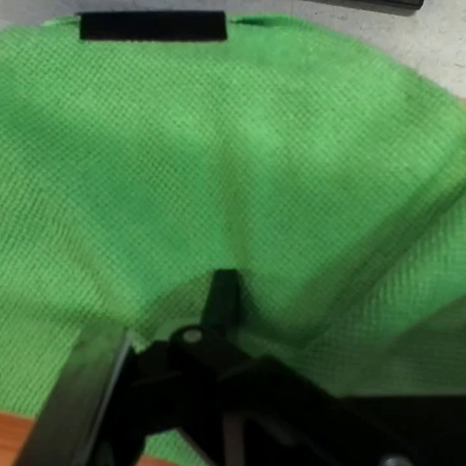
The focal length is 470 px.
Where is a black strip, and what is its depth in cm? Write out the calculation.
Pixel: (153, 26)
Endpoints: (79, 26), (225, 26)
Size in pixels = 225 - 79 = 146 px
Actual size ~ 4.7 cm
Distance from the camera = focal length * actual size / size in pixels = 470 * 4.7 / 146 = 15.1 cm
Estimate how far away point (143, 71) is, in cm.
15.1
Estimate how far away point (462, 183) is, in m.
0.148
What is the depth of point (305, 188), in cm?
14.9
